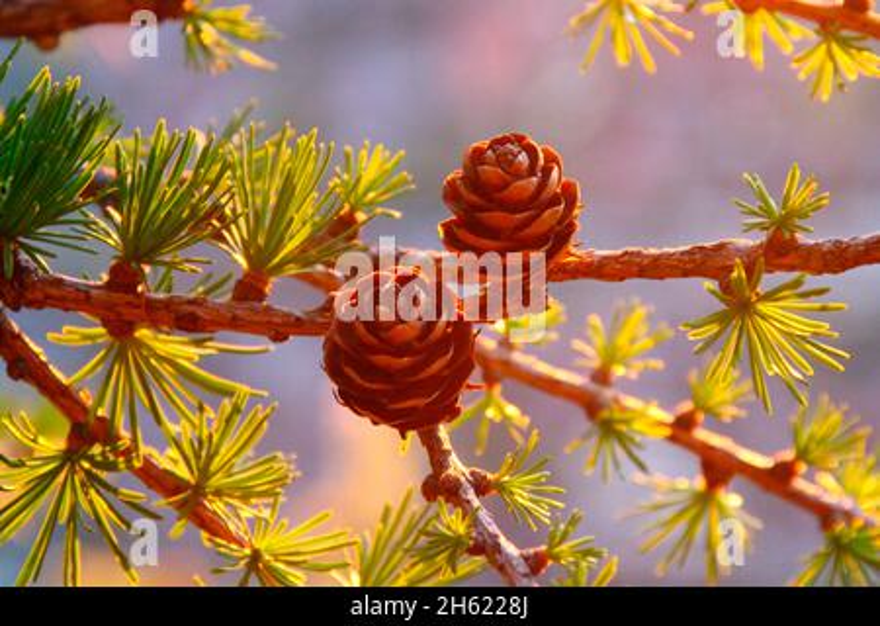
Prompt: For this image, determine the depth of the brown larch cone seen at (399, 357). Give it in cm. A rough figure will do. Tell me briefly.
Response: 26 cm or so.

Prompt: depth of the point at (818, 437)
Give it in cm. A rough figure will do. Tell me briefly.
Response: Around 38 cm.

Prompt: How far off is the point at (789, 355) from whoever took this picture in cm? A rough figure will do. Tell me briefly.
Response: Estimated at 28 cm.

Prompt: I'm checking: the point at (169, 241) further than 70 cm from the camera? Answer yes or no.
Response: no

